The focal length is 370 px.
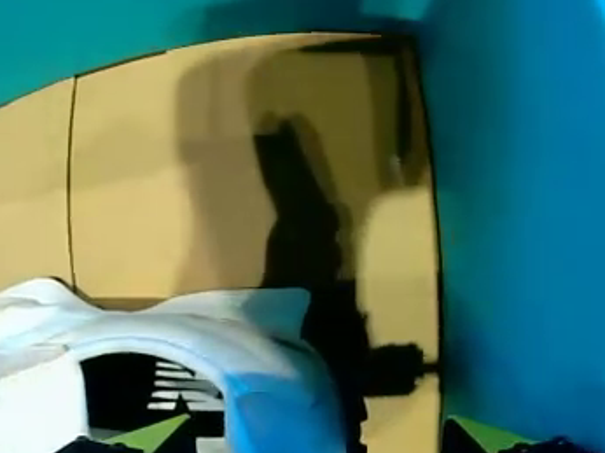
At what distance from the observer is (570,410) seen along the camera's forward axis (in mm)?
74

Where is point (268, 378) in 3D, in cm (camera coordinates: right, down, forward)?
(-1.0, 4.4, 10.2)

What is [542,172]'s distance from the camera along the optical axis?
0.306ft

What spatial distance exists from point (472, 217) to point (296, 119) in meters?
0.10

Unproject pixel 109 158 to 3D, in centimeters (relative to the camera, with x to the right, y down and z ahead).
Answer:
(-11.4, -4.4, 19.6)

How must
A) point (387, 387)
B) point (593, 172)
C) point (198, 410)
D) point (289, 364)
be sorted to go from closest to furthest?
point (593, 172), point (289, 364), point (198, 410), point (387, 387)

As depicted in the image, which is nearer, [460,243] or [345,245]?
[460,243]

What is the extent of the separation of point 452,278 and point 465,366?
0.04m

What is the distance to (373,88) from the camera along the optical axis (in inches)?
7.72

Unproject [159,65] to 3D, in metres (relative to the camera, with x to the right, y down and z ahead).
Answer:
(-0.087, -0.101, 0.200)

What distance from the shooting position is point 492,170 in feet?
0.41

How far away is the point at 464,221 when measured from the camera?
15.6 centimetres

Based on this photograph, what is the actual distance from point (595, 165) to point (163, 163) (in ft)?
0.64

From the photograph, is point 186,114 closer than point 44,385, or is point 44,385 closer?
point 44,385

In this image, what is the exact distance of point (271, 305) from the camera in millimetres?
173

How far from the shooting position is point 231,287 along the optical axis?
0.615 feet

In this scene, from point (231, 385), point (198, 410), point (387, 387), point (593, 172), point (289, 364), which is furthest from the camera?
point (387, 387)

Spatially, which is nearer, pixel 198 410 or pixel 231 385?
pixel 231 385

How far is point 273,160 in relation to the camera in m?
0.19

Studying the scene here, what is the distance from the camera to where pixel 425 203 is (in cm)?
19.0

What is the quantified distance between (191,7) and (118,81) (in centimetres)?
7.1

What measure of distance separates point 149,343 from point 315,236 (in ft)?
0.35

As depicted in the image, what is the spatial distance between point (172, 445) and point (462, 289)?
0.14 m
